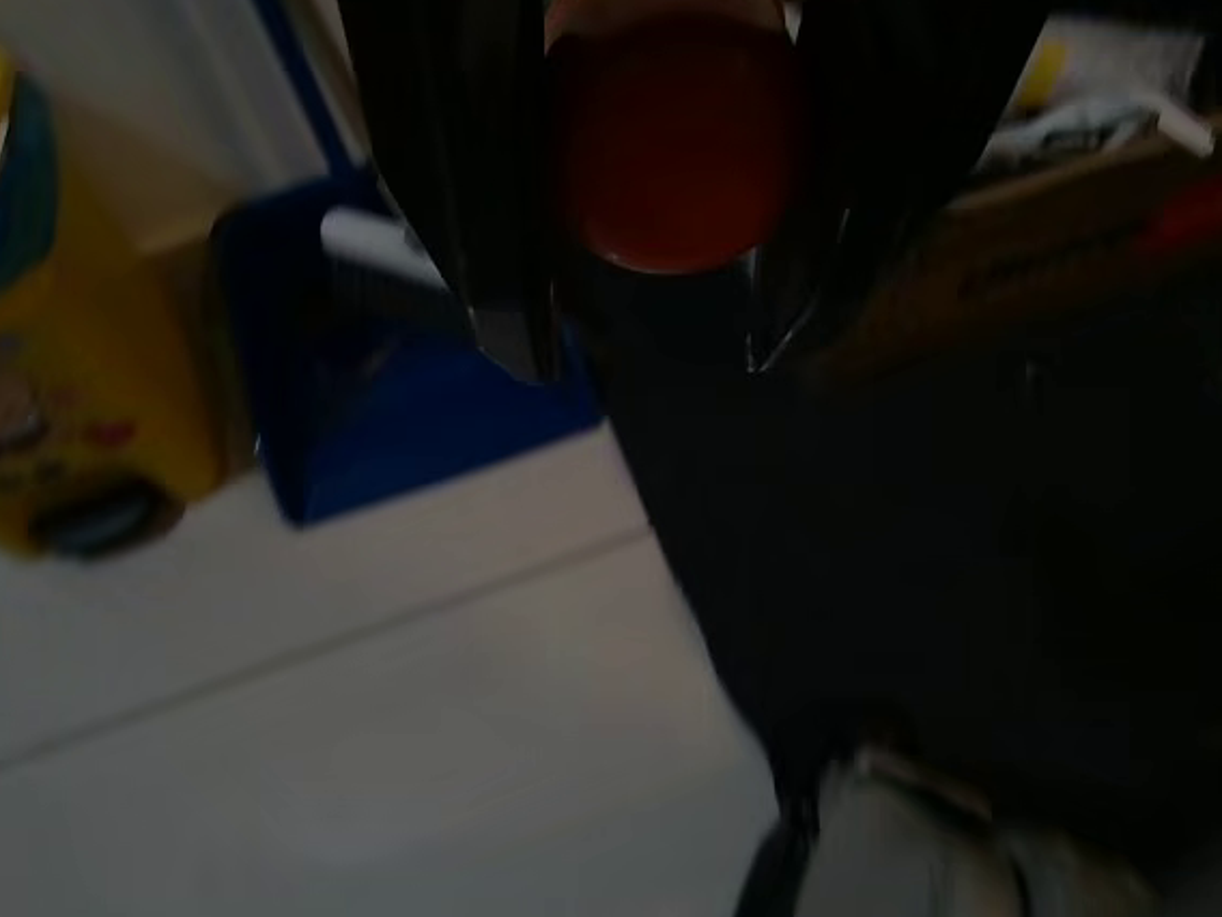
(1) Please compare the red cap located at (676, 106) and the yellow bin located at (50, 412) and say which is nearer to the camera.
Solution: the red cap
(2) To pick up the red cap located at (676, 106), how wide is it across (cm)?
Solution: 2.1 centimetres
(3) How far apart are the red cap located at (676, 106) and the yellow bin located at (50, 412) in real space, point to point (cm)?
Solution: 54.6 centimetres
